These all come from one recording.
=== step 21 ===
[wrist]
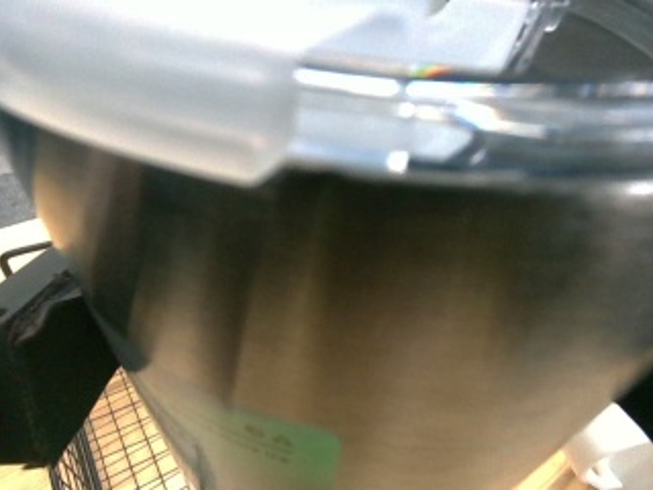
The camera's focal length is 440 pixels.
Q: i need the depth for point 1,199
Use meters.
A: 1.398 m
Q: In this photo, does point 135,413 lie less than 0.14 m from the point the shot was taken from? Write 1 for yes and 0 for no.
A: 0
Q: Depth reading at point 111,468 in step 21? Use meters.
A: 0.254 m
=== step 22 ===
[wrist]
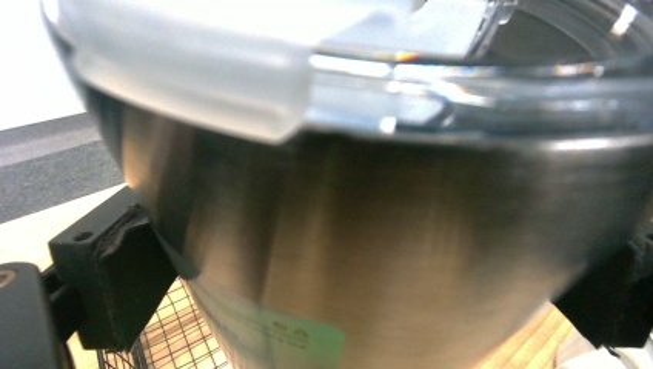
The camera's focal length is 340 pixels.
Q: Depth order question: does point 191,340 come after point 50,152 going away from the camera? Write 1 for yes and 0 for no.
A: 0
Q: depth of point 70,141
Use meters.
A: 1.489 m
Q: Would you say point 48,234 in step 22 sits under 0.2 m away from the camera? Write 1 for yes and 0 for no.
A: 0
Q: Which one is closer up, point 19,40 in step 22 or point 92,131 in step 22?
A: point 19,40 in step 22
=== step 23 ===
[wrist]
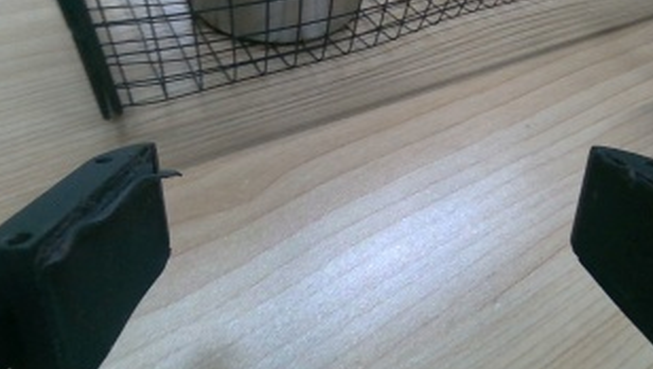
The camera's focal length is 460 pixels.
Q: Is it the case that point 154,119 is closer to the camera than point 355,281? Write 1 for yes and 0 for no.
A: 0
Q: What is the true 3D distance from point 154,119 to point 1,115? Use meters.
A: 0.056 m
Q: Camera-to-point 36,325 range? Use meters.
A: 0.064 m
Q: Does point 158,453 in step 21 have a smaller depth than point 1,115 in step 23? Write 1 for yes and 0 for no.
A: 0
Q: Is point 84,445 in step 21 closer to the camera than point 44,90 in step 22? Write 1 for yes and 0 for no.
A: 1
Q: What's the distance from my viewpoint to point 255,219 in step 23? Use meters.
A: 0.160 m
